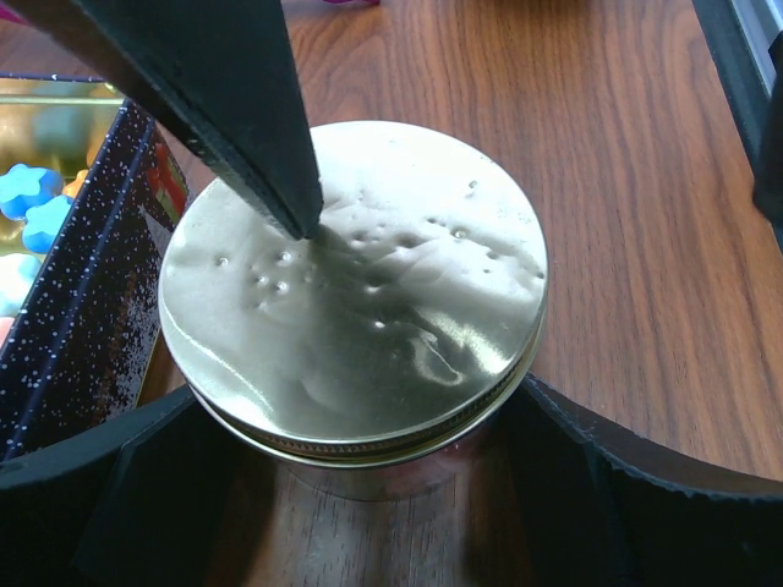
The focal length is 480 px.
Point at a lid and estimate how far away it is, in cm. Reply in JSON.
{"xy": [368, 333], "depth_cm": 9.0}
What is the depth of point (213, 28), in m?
0.068
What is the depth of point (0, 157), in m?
0.188
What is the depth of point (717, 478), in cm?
6.6
